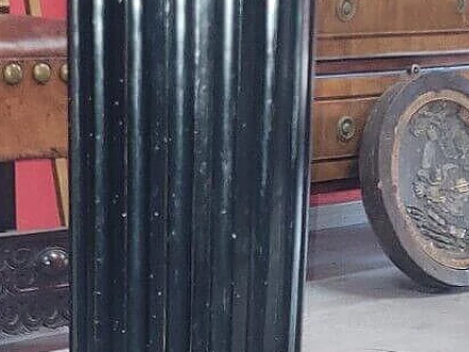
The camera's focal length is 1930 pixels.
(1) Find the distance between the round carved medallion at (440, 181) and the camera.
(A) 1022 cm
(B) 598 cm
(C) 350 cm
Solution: C
